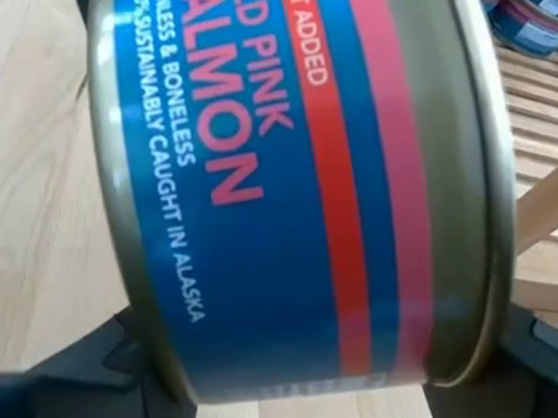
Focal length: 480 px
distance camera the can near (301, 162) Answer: 5.7 cm.
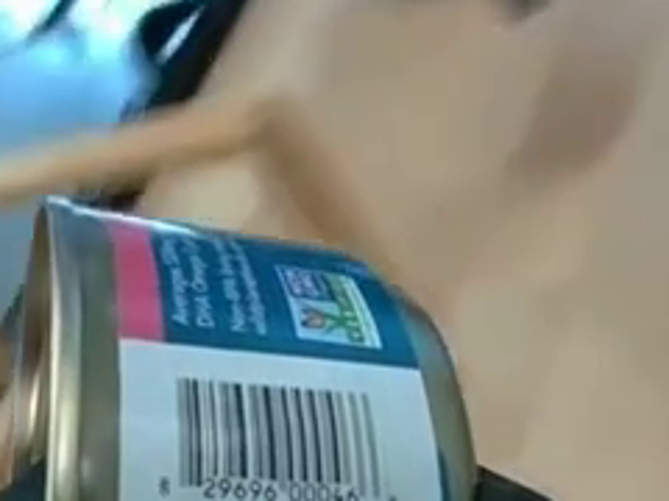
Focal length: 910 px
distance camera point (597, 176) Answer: 43.2 cm.
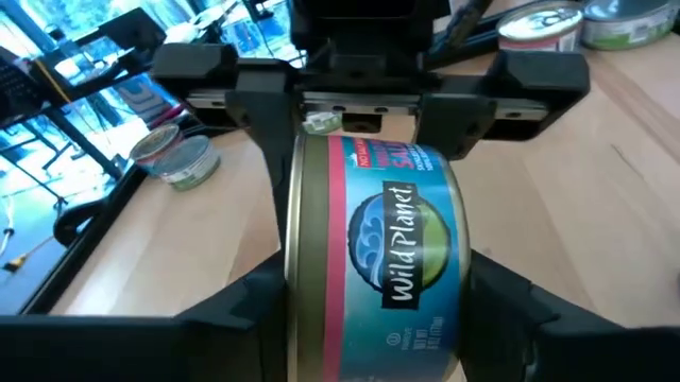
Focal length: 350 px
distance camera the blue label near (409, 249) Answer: 8.1 cm.
